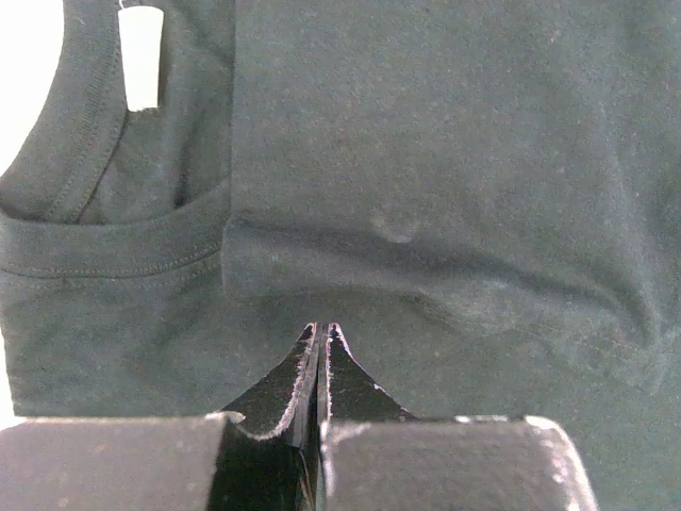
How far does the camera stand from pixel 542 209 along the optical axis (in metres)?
0.16

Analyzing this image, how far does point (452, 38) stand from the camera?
0.15 metres

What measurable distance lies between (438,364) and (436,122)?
0.10m

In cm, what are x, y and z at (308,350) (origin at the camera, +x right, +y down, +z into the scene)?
(-1.1, 2.5, 11.3)

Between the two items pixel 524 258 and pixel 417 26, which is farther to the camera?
pixel 524 258

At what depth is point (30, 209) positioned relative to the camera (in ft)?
0.50

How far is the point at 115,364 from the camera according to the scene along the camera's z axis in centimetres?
16.7

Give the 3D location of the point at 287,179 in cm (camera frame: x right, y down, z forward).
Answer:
(-2.2, -3.0, 15.5)

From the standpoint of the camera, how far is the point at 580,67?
0.15 m

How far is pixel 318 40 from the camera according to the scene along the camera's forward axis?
0.14m

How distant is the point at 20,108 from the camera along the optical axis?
14.7 centimetres

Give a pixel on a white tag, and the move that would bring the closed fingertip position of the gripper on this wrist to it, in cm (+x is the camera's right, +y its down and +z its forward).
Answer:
(142, 59), offset (-6.2, -9.3, -0.8)

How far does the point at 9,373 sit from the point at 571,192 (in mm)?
237

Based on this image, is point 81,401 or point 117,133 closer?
point 117,133

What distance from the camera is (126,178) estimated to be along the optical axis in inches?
6.04

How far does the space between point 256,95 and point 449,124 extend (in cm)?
7.1

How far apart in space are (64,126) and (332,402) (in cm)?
14.2

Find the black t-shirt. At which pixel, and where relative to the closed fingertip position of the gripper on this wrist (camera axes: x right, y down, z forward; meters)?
(426, 160), offset (0.038, -0.062, 0.008)

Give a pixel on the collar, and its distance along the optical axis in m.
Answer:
(97, 240), 0.152 m
